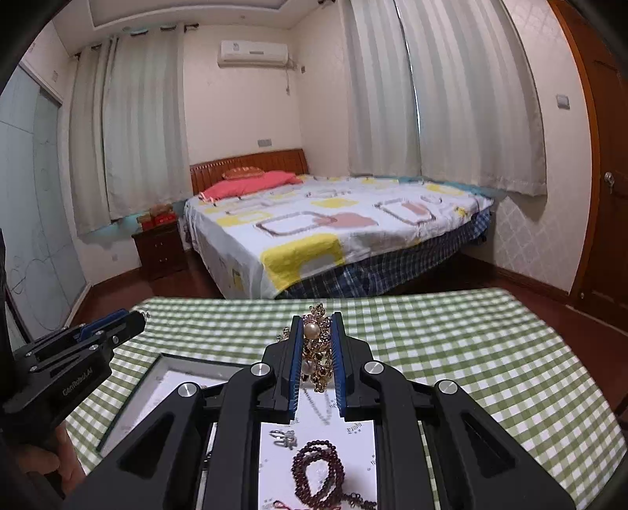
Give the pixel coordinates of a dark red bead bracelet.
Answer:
(318,474)

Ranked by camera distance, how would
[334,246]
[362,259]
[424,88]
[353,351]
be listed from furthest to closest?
1. [424,88]
2. [362,259]
3. [334,246]
4. [353,351]

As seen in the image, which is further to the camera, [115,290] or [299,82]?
[299,82]

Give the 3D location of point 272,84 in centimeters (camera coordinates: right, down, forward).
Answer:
(-54.6, -216.4, 231.2)

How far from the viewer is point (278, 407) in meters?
0.07

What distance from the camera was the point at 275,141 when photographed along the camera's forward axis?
2.59 metres

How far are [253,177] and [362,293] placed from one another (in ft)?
6.07

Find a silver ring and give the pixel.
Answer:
[284,437]

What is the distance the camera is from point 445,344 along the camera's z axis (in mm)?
320

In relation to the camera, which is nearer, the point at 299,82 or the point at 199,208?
the point at 199,208

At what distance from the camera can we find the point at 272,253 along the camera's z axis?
56.5 centimetres

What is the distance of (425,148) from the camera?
4.790 ft

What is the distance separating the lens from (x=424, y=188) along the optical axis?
1336 mm

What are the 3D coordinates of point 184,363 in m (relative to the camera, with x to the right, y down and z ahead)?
(-0.204, 0.153, 0.304)

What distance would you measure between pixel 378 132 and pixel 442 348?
1.81m

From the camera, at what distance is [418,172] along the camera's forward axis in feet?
5.26

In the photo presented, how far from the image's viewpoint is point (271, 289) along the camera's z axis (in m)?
0.53

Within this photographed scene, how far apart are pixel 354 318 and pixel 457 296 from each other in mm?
232

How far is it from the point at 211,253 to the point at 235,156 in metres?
1.73
